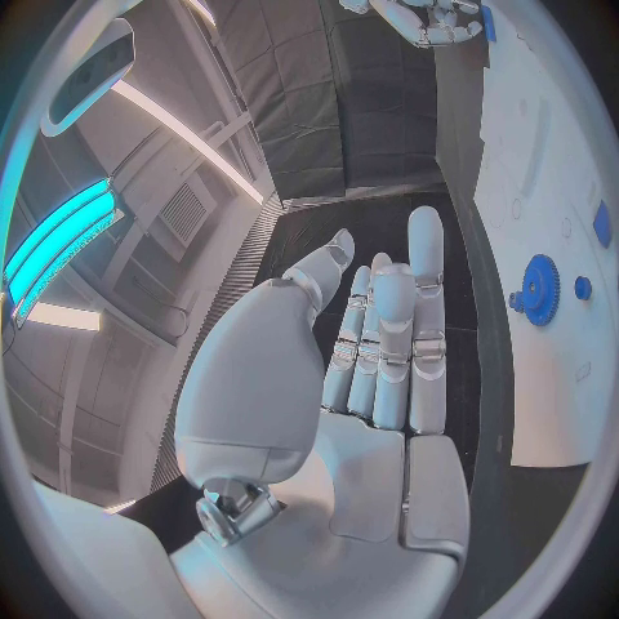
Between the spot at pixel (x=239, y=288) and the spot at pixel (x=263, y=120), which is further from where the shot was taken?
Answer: The spot at pixel (x=239, y=288)
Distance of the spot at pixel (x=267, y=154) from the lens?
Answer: 39.2 in
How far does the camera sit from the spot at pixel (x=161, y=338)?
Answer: 52.3 in
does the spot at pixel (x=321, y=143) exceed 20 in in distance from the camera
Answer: Yes
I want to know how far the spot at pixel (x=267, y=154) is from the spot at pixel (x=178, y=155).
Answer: 40.6 in
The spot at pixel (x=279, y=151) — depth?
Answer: 38.4 in
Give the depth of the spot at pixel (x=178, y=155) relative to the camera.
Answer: 44.1 in
